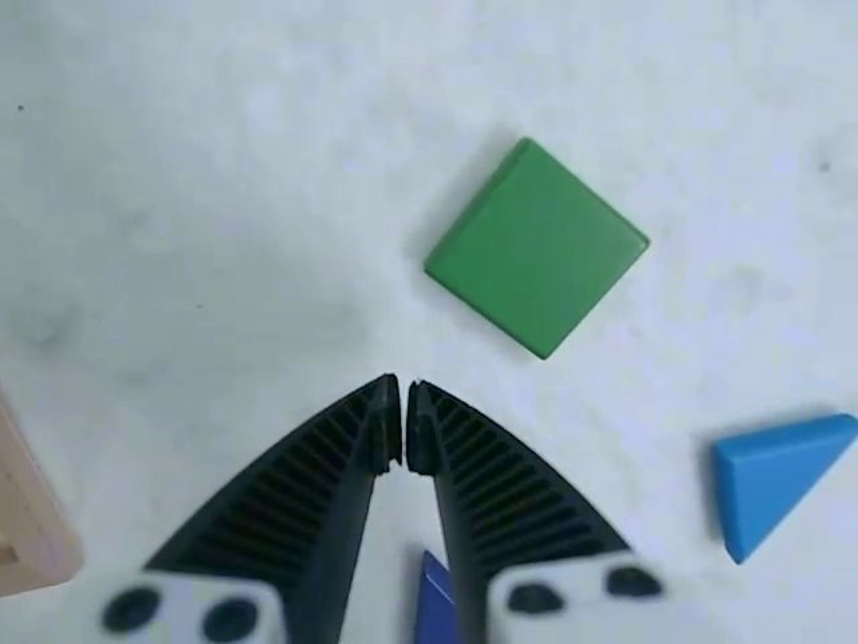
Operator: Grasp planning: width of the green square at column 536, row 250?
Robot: 3.7 centimeters.
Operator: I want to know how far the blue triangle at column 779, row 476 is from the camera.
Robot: 15.4 centimeters.
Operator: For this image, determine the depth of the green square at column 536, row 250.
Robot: 13.5 centimeters.
